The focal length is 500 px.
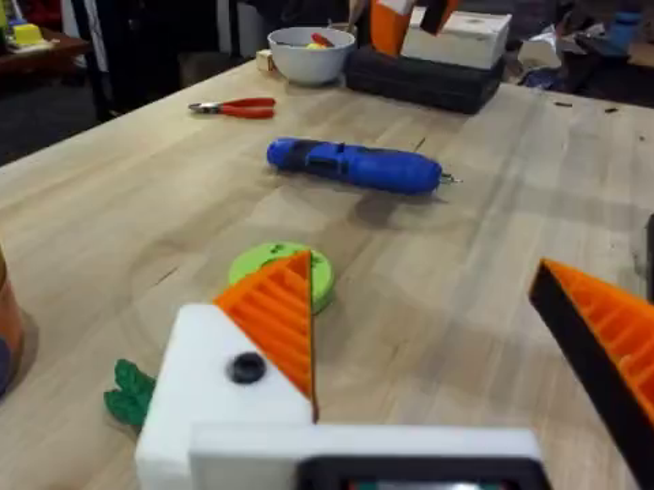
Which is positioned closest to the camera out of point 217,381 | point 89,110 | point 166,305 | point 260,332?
point 217,381

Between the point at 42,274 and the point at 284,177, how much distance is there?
28.4cm

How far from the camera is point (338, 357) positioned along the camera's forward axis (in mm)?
374

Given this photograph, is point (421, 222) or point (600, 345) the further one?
point (421, 222)

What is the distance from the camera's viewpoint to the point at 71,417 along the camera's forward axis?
0.320 metres

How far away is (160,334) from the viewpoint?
0.384 metres

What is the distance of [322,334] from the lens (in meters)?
0.393

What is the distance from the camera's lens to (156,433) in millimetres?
111

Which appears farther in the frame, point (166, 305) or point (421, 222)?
point (421, 222)

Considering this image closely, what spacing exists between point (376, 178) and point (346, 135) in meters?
0.172

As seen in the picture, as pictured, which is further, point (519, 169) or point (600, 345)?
point (519, 169)

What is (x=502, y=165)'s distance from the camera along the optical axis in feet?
2.140

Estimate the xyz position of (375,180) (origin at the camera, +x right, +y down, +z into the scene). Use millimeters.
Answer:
(55, -73, 566)

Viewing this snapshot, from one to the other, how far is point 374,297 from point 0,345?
0.279 metres

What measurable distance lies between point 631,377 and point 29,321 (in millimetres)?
406

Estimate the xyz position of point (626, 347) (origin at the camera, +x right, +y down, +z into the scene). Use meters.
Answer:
(0.098, 0.034, 0.166)

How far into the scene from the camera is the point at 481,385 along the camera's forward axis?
1.182 feet

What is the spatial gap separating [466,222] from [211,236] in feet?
0.881

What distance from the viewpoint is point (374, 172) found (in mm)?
562

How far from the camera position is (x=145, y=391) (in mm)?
315

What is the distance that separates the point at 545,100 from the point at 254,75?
1.694 feet

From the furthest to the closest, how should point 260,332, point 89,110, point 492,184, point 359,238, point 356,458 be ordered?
1. point 89,110
2. point 492,184
3. point 359,238
4. point 260,332
5. point 356,458

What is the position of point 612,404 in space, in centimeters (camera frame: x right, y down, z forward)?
(8.8, 4.9, 15.6)
